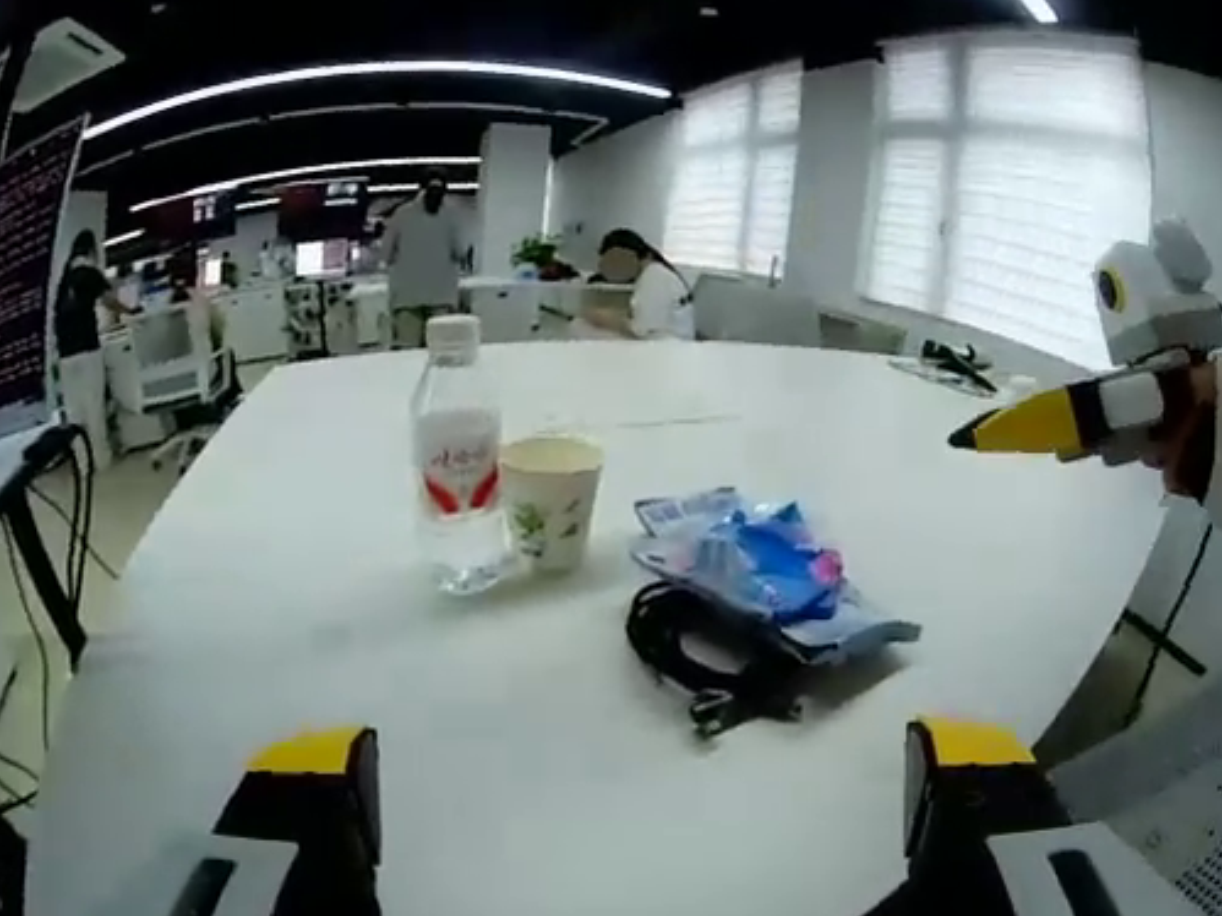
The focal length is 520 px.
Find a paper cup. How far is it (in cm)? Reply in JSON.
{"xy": [554, 500], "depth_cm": 33.6}
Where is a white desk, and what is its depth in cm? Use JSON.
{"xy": [574, 753], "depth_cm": 23.5}
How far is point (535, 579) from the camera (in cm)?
36.2
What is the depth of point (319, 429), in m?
0.589
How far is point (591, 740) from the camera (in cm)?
24.3
